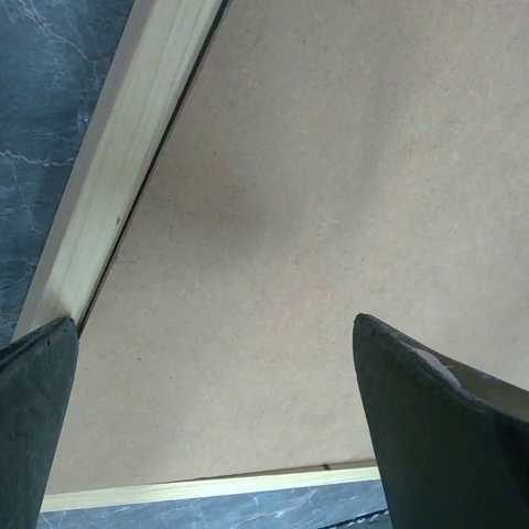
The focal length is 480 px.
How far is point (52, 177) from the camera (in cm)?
13.6
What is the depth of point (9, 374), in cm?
9.9
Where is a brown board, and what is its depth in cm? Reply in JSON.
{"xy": [417, 170], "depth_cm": 17.8}
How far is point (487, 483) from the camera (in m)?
0.07
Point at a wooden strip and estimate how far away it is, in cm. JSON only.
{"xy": [168, 27], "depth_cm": 11.5}
